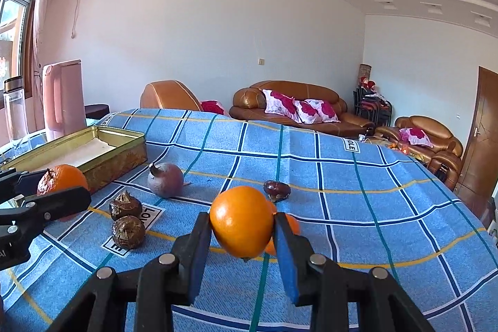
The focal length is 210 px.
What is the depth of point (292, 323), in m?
0.132
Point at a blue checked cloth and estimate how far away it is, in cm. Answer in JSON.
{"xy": [368, 208], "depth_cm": 27.6}
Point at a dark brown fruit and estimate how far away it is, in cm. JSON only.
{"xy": [128, 230], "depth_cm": 18.9}
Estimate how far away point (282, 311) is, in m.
0.142
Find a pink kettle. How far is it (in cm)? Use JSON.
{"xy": [63, 89], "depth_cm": 36.9}
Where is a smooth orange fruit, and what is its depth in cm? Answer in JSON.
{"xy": [240, 213], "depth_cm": 10.2}
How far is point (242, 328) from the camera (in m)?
0.129
